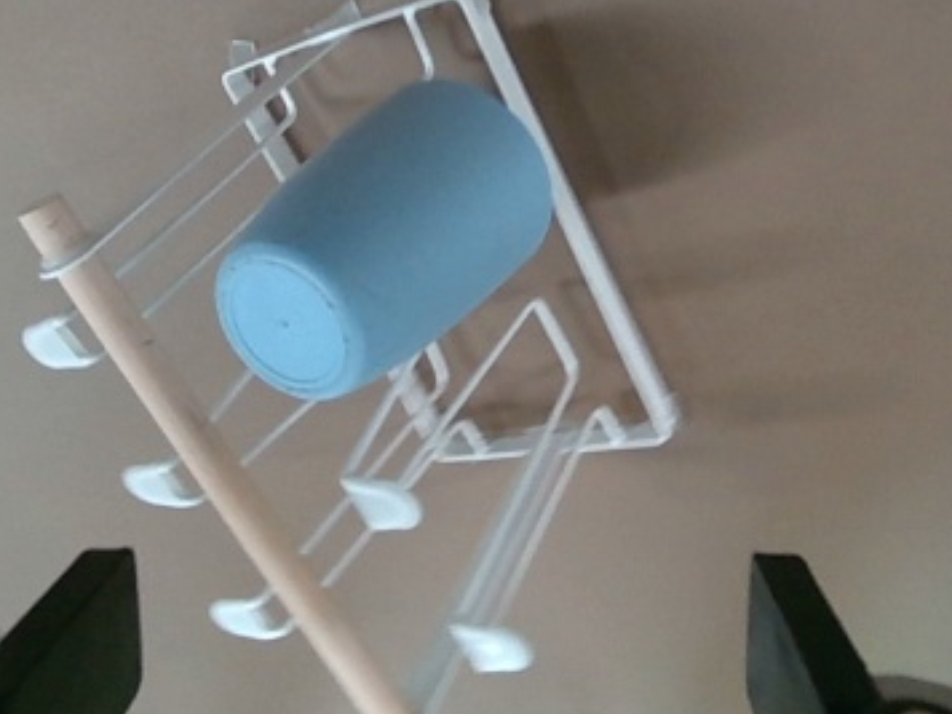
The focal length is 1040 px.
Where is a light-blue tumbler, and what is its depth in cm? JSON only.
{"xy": [397, 231], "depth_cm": 29.9}
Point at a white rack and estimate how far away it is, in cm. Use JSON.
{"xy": [426, 423], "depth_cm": 54.0}
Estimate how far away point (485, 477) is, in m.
0.559
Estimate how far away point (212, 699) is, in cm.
83.8
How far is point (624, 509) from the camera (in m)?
0.532
